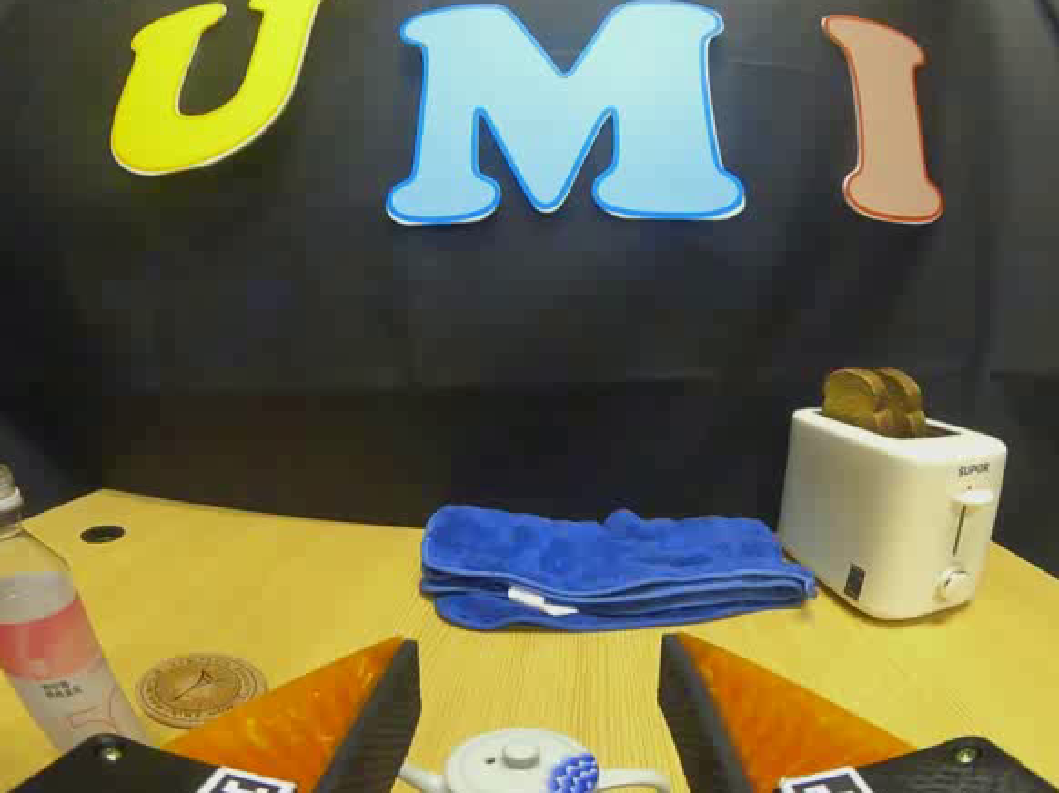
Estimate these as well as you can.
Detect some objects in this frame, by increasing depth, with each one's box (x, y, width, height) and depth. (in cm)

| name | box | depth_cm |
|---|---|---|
| brown round coaster | [138, 653, 128, 75] | 29.1 |
| white toaster | [779, 407, 227, 213] | 39.2 |
| blue towel | [422, 506, 391, 123] | 49.3 |
| blue letter M | [386, 0, 358, 226] | 58.6 |
| brown letter I | [821, 15, 122, 209] | 59.5 |

